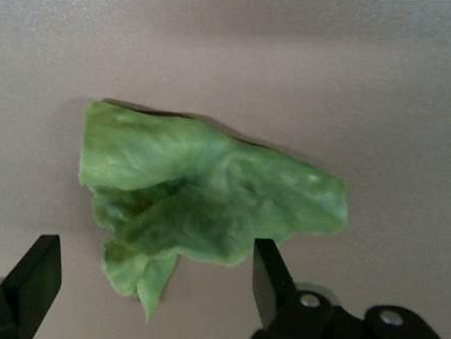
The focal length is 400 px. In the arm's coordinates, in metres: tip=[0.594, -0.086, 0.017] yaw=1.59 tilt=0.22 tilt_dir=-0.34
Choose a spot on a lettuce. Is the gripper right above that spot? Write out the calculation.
Lettuce: pixel (199, 201)
Where the gripper would land: (158, 254)
Error right in the picture ≈ 0.017 m
Error up in the picture ≈ 0.022 m
Picture right, in the arm's axes = (cos(yaw), sin(yaw)) = (cos(1.59), sin(1.59)) = (-0.019, 1.000)
Picture up, in the arm's axes = (-sin(yaw), cos(yaw)) = (-1.000, -0.019)
Move = error right × picture right + error up × picture up = 0.017 × (-0.019, 1.000) + 0.022 × (-1.000, -0.019) = (-0.022, 0.017) m
New position = tip + move = (0.594, -0.086) + (-0.022, 0.017) = (0.572, -0.069) m
Length of the move = √((-0.022)² + 0.017²) = 0.028 m
Lined up (within 0.02 m)? 0.028 ≥ 0.02, so no
